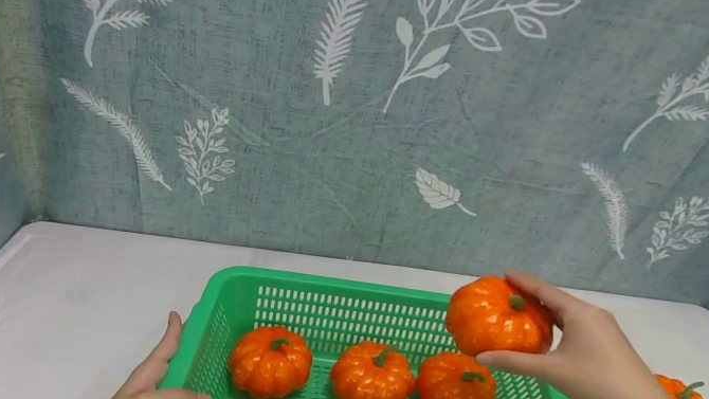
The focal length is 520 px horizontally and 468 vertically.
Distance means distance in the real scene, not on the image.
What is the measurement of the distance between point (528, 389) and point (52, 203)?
25.13 inches

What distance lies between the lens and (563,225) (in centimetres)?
71.1

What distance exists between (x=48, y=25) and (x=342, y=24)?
1.043 feet

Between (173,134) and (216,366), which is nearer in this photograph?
(216,366)

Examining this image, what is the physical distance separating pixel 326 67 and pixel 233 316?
30.8 centimetres

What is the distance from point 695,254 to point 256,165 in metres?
0.608

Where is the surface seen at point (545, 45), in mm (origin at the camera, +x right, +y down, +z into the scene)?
(201, -180, 570)

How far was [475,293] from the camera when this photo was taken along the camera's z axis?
42.2 centimetres

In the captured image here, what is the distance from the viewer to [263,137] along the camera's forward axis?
2.036ft

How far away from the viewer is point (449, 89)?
60.3 cm

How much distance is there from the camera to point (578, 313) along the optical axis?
1.232ft

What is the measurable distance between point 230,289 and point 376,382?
17.6 centimetres

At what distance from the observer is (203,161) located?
25.46 inches

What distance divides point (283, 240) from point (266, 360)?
0.833 ft

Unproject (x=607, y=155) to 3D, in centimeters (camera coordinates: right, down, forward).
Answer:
(30.6, -5.9, 64.9)

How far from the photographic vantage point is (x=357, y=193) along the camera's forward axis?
683 mm

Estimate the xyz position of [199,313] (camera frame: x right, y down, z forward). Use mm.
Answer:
(-147, 120, 485)

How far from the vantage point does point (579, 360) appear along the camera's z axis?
352mm

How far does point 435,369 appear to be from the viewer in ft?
1.757
